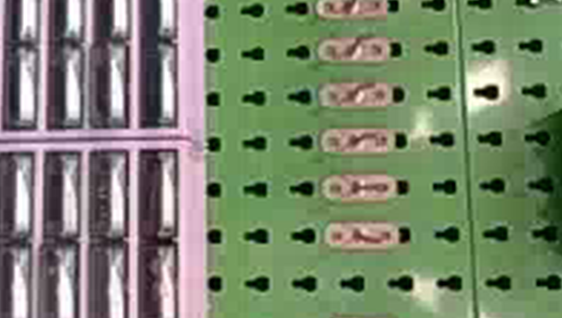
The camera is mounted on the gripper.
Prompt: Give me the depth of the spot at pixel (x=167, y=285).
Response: roughly 521 millimeters

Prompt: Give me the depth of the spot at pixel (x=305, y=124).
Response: roughly 679 millimeters

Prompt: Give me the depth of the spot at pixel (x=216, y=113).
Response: roughly 677 millimeters

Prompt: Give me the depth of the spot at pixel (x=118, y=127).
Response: roughly 523 millimeters

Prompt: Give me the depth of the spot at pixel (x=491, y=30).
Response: roughly 686 millimeters

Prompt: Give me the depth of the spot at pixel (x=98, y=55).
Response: roughly 531 millimeters

